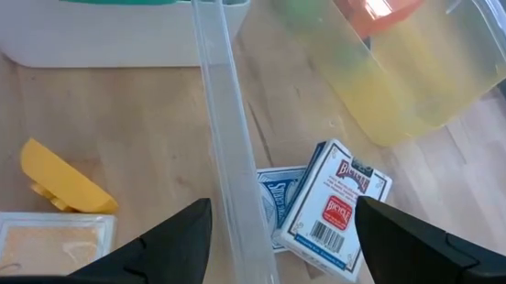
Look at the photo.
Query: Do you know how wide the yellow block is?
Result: 2.5 cm
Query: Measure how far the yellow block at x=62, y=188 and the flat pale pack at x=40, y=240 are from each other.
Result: 3.4 cm
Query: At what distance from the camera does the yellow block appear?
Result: 18.6 cm
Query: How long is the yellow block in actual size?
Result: 6.1 cm
